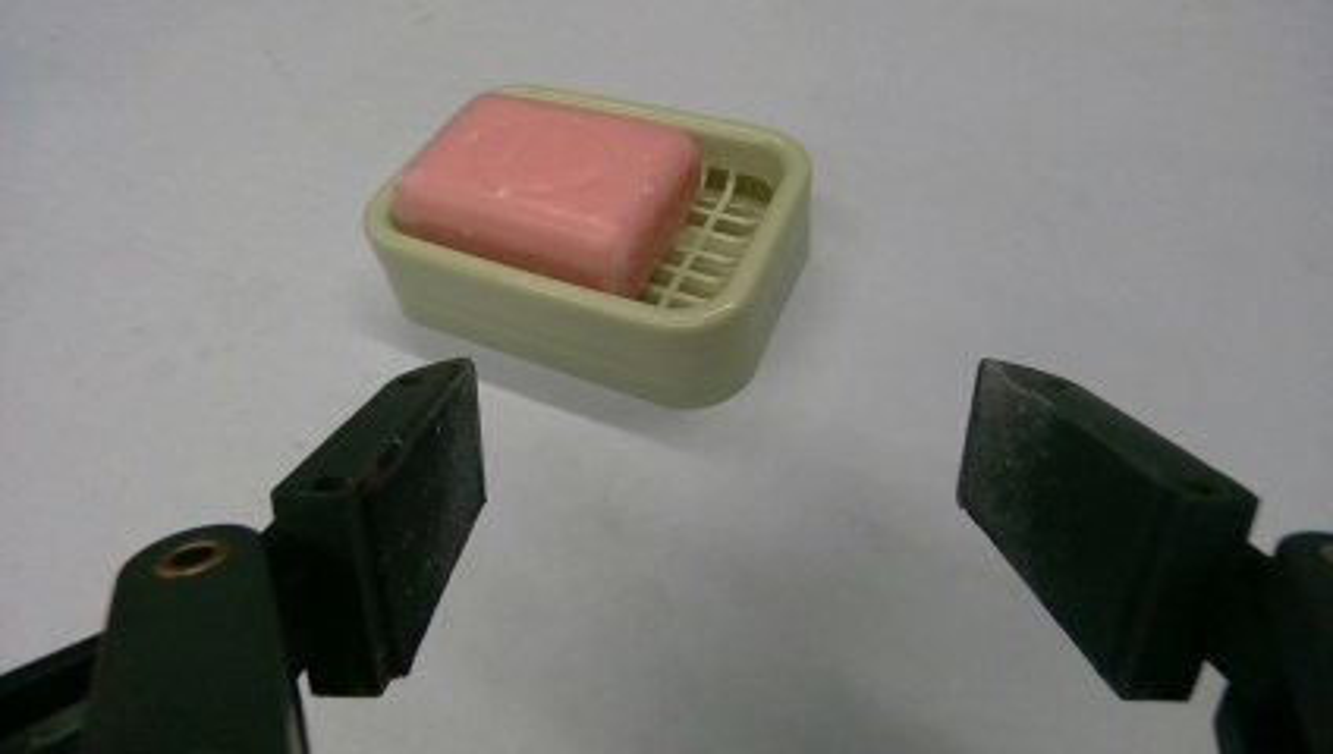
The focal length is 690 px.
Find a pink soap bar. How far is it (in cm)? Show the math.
Location: (548, 186)
Opposite edges: (421, 148), (681, 222)
Apparent size = sqrt((681 - 421)^2 + (222 - 148)^2) = 270 px
Actual size: about 7.8 cm
Depth = focal length * actual size / apparent size = 690 * 7.8 / 270 = 19.9 cm
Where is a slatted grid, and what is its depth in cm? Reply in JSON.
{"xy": [693, 274], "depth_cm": 19.7}
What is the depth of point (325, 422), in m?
0.200
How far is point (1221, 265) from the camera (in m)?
0.203
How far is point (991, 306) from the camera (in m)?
0.201
